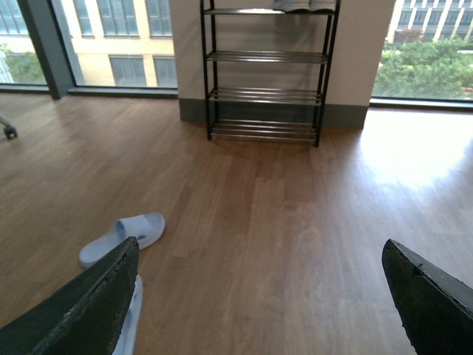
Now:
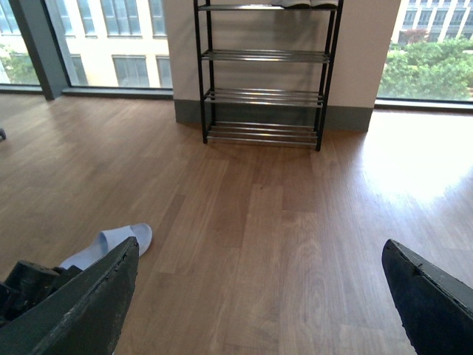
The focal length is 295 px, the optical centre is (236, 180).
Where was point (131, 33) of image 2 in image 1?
[128, 33]
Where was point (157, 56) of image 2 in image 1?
[154, 56]
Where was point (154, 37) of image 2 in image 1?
[150, 37]
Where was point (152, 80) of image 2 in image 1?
[149, 79]
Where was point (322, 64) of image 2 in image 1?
[320, 65]
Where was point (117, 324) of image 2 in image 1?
on the gripper
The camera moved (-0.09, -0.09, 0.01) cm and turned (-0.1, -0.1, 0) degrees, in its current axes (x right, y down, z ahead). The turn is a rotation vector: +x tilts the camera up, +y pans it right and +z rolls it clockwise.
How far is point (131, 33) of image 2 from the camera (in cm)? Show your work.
Match in image 1: (128, 33)
Lens distortion: small
Without the rotation = (128, 33) rotated by (0.1, 0.1, 0) degrees = (128, 32)
Disparity in x = 128 - 131 = -3 px, too small to triangulate
Depth by eye: about 159.5 cm
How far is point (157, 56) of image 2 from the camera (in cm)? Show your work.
Match in image 1: (154, 56)
Lens distortion: small
Without the rotation = (154, 56) rotated by (0.1, 0.1, 0) degrees = (154, 55)
Disparity in x = 154 - 157 = -3 px, too small to triangulate
Depth by eye: about 164.7 cm
